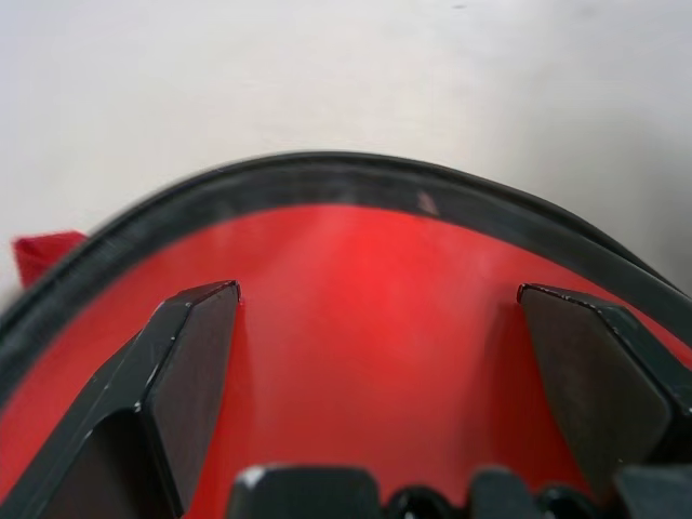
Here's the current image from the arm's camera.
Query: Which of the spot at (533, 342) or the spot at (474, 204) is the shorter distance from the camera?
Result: The spot at (533, 342).
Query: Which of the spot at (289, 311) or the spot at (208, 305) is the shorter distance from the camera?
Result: The spot at (208, 305).
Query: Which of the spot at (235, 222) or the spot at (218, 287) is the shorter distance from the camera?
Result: The spot at (218, 287).
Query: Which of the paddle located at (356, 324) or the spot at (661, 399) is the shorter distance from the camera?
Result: The spot at (661, 399).
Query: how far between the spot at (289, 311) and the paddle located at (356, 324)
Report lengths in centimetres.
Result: 1.7 cm.
